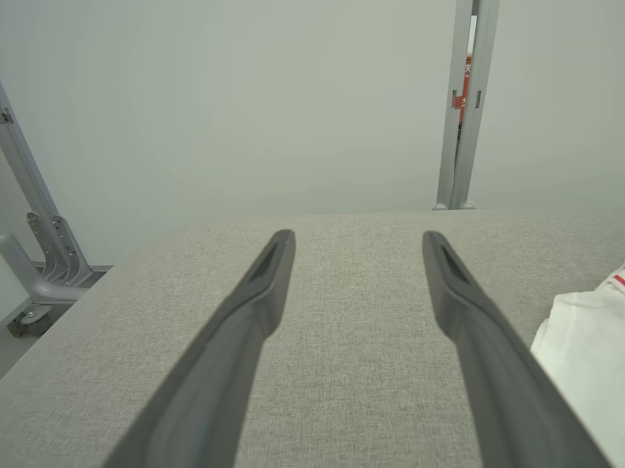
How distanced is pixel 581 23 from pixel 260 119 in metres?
0.67

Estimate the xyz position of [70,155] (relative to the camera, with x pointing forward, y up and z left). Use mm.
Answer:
(786, 184, 561)

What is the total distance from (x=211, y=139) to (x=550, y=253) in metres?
0.68

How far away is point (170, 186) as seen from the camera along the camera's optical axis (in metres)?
0.80

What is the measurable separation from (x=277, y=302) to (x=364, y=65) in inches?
25.43

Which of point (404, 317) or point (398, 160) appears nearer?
point (404, 317)

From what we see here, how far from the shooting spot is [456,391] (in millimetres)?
211

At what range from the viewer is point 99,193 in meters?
0.83

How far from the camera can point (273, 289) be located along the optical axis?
0.276ft

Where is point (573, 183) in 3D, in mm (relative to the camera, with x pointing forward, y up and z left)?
(676, 119, -617)

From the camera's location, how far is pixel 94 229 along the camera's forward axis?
2.910ft

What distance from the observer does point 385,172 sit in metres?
0.72

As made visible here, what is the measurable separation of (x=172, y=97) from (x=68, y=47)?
0.22 m

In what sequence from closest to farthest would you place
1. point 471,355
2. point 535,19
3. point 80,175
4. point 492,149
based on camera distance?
point 471,355
point 535,19
point 492,149
point 80,175

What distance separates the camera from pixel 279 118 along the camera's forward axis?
0.69 metres

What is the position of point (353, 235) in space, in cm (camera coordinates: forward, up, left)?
(40.2, -0.2, -5.4)

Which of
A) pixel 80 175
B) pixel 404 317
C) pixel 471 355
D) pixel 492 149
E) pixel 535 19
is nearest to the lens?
pixel 471 355

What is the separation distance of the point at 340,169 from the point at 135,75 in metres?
0.47

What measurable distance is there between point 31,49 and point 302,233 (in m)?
0.72

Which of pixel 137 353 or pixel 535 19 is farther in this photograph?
pixel 535 19

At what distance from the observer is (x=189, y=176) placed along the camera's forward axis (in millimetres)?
779

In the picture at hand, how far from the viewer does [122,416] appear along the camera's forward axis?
0.23m

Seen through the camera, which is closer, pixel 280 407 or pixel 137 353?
pixel 280 407
